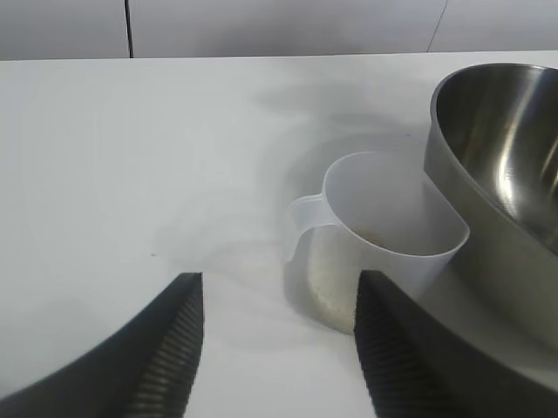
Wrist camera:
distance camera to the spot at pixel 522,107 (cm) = 32.3
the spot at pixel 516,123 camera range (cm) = 32.7
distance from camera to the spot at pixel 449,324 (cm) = 26.0
